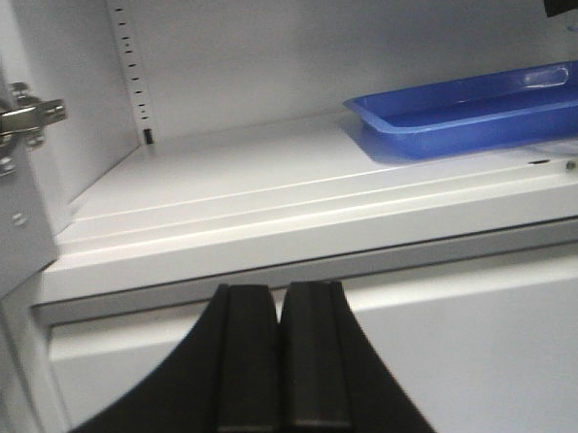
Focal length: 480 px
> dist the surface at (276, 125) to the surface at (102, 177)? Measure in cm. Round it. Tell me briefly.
Measured in 3D, the distance from the surface at (276, 125) to the surface at (102, 177) is 26 cm.
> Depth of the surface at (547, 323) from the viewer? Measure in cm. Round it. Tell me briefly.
The estimated depth of the surface at (547, 323) from the camera is 35 cm.
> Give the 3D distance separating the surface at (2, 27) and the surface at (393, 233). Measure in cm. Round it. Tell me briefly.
The estimated distance from the surface at (393, 233) to the surface at (2, 27) is 31 cm.
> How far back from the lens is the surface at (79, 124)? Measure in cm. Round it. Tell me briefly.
The distance from the camera to the surface at (79, 124) is 51 cm.
